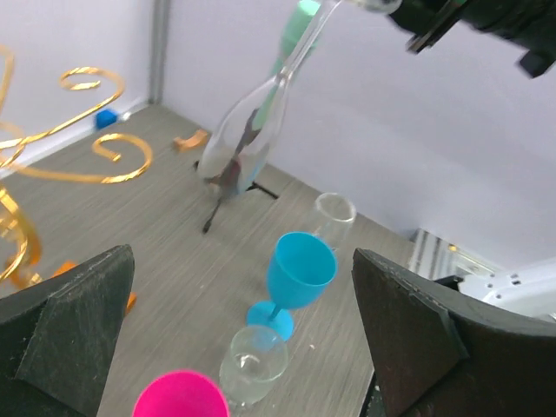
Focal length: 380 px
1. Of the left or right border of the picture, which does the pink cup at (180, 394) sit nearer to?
left
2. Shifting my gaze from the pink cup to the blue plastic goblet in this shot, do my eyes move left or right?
right
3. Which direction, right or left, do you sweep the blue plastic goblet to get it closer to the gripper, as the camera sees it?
left
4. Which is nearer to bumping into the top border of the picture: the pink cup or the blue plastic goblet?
the blue plastic goblet
